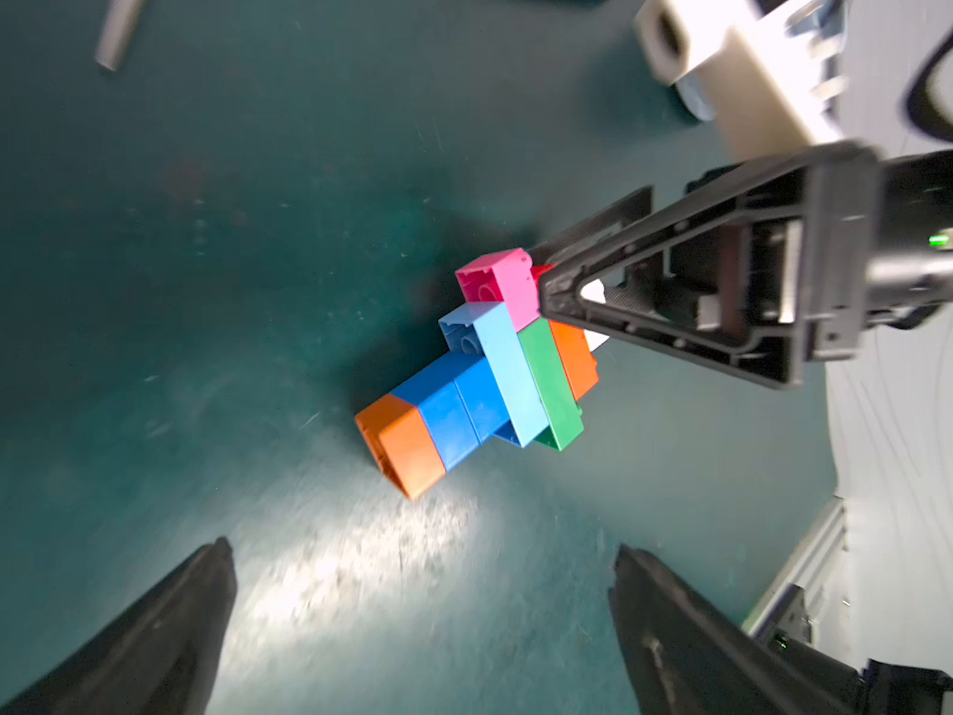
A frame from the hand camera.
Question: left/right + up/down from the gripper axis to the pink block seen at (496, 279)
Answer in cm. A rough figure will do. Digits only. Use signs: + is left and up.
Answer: (-3, 3)

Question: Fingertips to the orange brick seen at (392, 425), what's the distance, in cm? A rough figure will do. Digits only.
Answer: 7

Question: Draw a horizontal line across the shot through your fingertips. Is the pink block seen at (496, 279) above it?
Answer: yes

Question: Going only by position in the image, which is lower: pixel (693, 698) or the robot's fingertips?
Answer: pixel (693, 698)

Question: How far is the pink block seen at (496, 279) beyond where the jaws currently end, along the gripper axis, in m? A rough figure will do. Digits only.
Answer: 0.11

